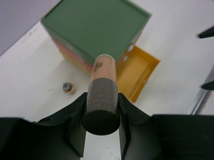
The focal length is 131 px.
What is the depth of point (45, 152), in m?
0.054
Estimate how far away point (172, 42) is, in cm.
55.3
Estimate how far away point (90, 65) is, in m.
0.346
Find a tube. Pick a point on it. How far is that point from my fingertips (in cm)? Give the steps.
Where the fingertips would meet: pixel (102, 96), depth ~ 14.9 cm
Tube: pixel (104, 80), depth ~ 12.7 cm
Ahead = object depth - fingertip depth = 12.7 - 14.9 = -2.2 cm
Right of the fingertips ~ 0.2 cm
Down from the fingertips ~ -1.8 cm
Total distance = sqrt(ahead**2 + right**2 + down**2) = sqrt((-2.2)**2 + 0.2**2 + (-1.8)**2) = 2.8 cm
